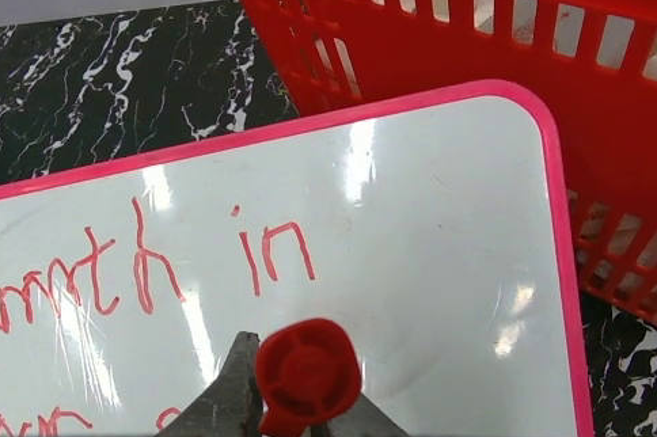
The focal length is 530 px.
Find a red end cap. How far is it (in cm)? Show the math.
Pixel: (308, 375)
Edge pixels: (304, 321), (311, 424)
Size in the image = √((311 - 304)² + (424 - 321)²) = 103 px
Physical size ≈ 1.6 cm
Depth = focal length · physical size / size in the image = 530 · 1.6 / 103 = 8.2 cm
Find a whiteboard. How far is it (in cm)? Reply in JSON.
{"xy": [64, 304], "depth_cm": 23.9}
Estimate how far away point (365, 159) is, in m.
0.205
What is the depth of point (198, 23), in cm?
56.8
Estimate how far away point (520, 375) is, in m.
0.204
